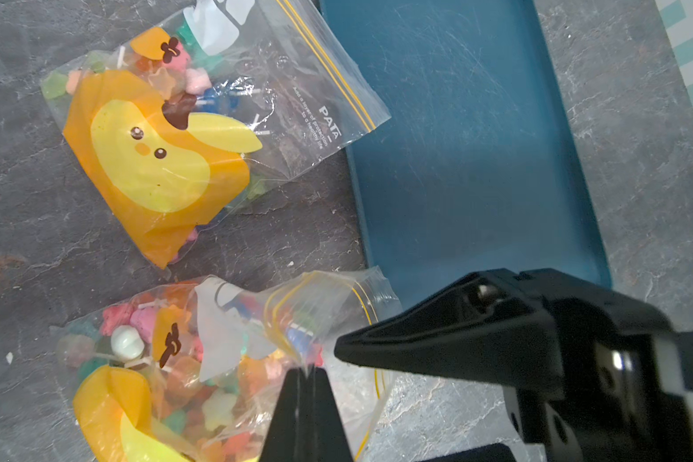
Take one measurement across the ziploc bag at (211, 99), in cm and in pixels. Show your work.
Physical size ~ 19.7 cm
Edge pixels: (92, 180), (325, 23)
Size in the image = sqrt((325 - 92)**2 + (180 - 23)**2) = 281 px
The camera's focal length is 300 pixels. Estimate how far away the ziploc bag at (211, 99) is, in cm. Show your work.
Distance from the camera = focal length * physical size / size in the image = 300 * 19.7 / 281 = 21.0 cm
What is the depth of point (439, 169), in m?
0.29
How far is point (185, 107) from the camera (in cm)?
20.4
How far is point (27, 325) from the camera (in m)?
0.20
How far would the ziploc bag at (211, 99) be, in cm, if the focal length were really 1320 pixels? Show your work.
Distance from the camera = focal length * physical size / size in the image = 1320 * 19.7 / 281 = 92.5 cm
